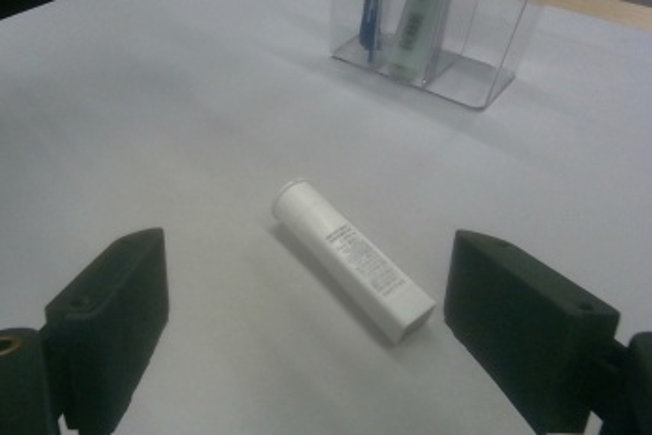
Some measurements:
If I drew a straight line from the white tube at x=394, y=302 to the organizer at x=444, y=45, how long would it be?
about 17.8 centimeters
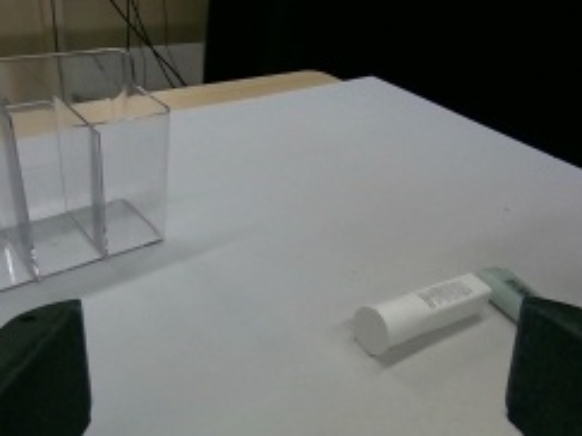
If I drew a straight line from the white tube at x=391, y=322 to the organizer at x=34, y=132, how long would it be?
about 19.6 centimeters
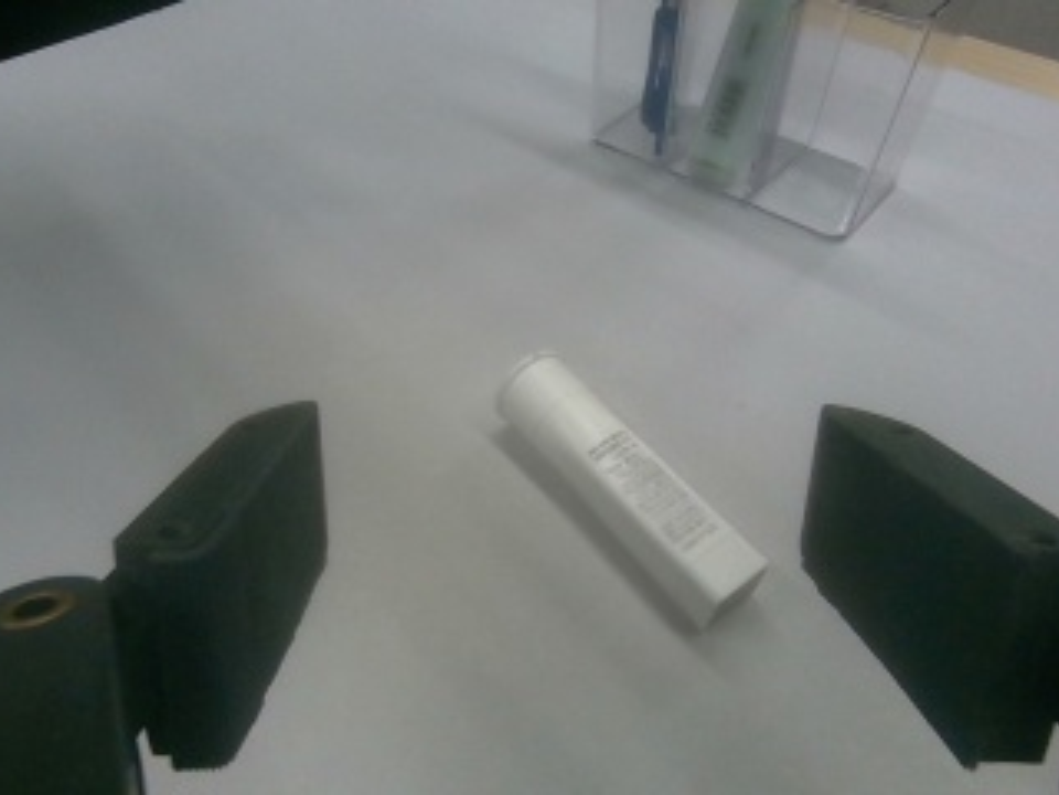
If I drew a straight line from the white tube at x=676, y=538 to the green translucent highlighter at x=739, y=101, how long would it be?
about 18.1 centimeters
